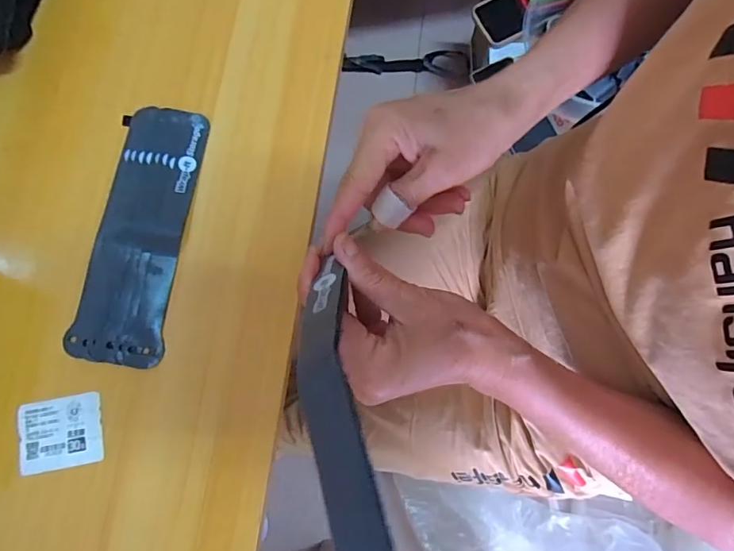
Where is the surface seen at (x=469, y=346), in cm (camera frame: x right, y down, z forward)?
(5.3, 3.7, 23.3)

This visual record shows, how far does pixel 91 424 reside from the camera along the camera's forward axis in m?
0.333

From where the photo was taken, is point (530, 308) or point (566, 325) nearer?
point (566, 325)

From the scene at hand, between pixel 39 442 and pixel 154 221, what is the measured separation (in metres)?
0.178

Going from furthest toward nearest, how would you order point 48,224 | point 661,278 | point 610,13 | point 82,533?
point 48,224
point 82,533
point 610,13
point 661,278

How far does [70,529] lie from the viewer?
324 mm

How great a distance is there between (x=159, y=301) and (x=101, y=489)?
0.139m

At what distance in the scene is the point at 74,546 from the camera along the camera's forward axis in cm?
32.0

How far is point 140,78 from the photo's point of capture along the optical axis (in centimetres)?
38.3

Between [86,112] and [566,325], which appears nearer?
[566,325]

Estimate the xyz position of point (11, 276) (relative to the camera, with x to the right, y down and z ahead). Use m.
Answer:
(-0.268, 0.001, 0.347)

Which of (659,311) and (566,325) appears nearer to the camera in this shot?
(659,311)

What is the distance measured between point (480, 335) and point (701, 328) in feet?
0.339

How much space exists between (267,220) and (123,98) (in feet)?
0.537

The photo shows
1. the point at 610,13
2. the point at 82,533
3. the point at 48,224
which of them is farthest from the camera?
the point at 48,224

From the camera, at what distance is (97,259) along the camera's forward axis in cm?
35.0

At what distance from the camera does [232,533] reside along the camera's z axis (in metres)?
0.319

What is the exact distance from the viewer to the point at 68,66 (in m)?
0.385

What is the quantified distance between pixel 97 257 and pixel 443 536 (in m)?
0.621

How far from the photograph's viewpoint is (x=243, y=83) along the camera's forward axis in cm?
37.7

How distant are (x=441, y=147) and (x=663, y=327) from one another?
0.505ft

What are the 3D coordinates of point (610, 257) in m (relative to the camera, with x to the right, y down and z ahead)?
(0.153, -0.011, 0.280)

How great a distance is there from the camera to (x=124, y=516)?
32.2 cm
